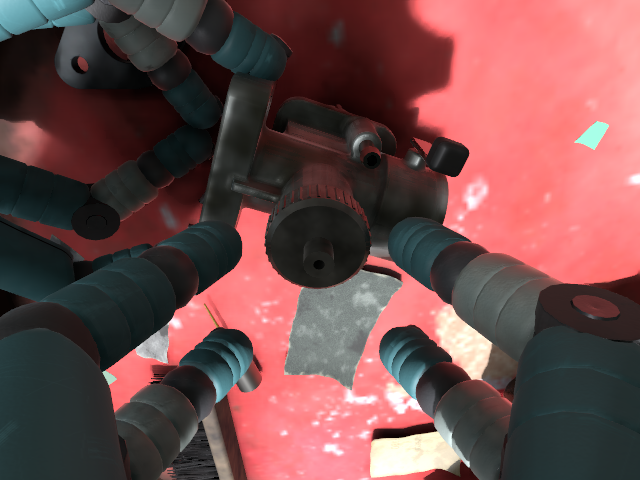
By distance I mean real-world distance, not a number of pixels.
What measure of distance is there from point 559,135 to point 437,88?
0.065 m

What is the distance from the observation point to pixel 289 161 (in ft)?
0.454

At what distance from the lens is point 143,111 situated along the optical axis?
193mm

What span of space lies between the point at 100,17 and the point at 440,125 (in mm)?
143

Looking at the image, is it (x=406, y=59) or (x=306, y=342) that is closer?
(x=406, y=59)

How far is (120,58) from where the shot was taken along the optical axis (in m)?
0.180

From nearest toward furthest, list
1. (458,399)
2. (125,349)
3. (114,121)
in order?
(125,349)
(458,399)
(114,121)

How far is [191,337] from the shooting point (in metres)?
0.259

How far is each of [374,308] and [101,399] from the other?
201mm

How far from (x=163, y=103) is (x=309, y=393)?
20.3 cm

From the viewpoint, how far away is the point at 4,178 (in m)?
0.146

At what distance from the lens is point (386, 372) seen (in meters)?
0.276

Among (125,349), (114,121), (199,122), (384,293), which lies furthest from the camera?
(384,293)

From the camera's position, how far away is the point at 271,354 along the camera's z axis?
0.877 ft

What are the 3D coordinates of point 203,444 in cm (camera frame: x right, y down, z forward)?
(-7.7, 13.5, 27.5)

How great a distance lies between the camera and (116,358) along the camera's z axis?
81mm

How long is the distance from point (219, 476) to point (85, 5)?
284mm

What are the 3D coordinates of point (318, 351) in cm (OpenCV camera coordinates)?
(-0.1, 7.0, 26.3)

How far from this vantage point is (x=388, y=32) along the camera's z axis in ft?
0.583

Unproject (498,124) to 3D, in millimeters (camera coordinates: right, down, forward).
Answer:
(84, -55, 197)

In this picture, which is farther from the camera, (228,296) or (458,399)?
(228,296)

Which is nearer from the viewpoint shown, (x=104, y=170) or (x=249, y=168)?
(x=249, y=168)

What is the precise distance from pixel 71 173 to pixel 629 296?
1.039 ft
